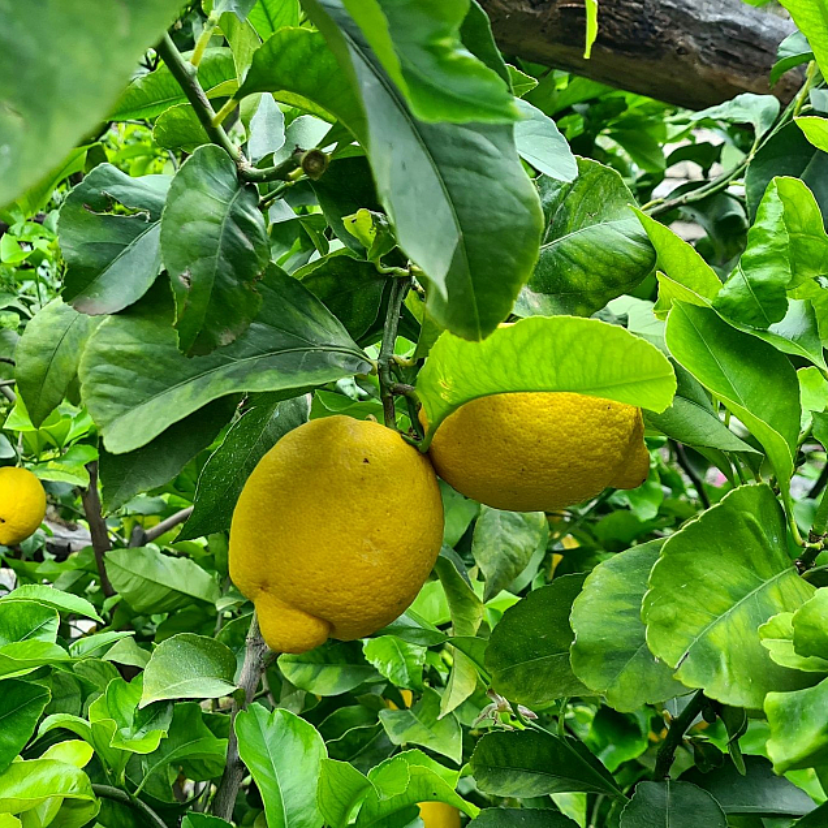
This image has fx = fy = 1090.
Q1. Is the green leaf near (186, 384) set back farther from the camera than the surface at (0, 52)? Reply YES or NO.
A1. YES

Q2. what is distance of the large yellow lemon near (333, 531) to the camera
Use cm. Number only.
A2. 42.7

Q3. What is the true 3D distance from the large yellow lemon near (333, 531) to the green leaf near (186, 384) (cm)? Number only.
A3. 8.2

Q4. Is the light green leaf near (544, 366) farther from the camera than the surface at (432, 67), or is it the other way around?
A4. light green leaf near (544, 366)

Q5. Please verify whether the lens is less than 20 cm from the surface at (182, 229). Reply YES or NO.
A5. NO

